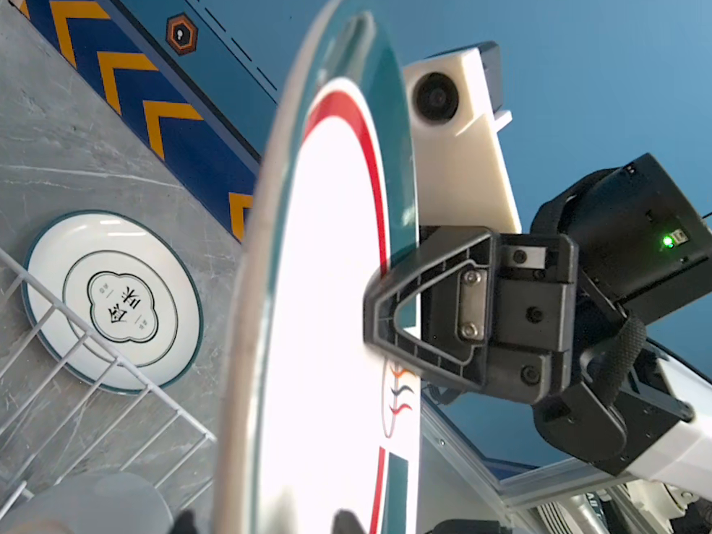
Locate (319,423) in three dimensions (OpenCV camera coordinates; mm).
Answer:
(-11, 39, 132)

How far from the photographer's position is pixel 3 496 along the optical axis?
0.293m

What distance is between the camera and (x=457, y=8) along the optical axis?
536 millimetres

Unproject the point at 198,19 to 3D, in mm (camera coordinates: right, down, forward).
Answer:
(-194, -283, 563)

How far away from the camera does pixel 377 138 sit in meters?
0.164

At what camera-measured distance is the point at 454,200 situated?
24.0 cm

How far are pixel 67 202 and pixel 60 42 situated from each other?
29.6 centimetres

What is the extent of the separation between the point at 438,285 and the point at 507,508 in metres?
0.739

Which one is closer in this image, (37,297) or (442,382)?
(442,382)

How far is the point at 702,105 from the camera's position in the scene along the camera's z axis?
0.557 meters

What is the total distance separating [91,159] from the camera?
0.492 metres

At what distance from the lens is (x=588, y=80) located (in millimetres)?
558

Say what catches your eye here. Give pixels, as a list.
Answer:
- plate (324, 363)

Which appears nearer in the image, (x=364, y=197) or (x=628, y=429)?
(x=364, y=197)

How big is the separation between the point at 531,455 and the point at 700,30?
0.584m

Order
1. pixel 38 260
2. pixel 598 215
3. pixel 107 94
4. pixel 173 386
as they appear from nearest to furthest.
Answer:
pixel 598 215 < pixel 38 260 < pixel 173 386 < pixel 107 94

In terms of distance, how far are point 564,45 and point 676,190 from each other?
0.336 meters

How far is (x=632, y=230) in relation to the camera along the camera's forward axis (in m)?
0.272
